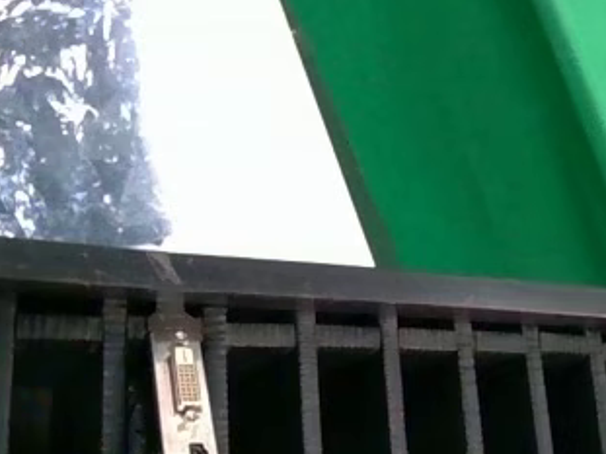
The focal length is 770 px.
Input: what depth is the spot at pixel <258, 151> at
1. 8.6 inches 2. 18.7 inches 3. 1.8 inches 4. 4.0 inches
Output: 2.
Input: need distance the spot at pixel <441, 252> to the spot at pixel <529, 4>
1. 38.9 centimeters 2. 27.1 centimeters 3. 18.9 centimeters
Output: 2.
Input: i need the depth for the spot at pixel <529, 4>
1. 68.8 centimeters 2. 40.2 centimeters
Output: 1.
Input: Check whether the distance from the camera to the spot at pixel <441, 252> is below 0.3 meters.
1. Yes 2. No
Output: 2.
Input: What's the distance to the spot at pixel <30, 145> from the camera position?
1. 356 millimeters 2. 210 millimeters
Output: 1.
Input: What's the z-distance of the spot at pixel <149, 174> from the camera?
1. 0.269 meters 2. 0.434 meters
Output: 2.
